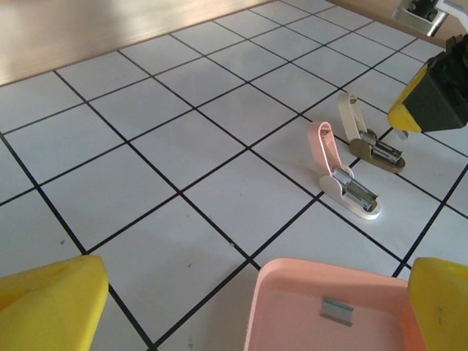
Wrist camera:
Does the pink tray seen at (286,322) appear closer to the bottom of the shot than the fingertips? yes
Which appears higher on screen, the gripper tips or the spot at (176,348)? the gripper tips
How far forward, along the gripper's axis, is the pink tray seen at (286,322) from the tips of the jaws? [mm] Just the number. 98
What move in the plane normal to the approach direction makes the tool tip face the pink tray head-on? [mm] right 24, then down 154
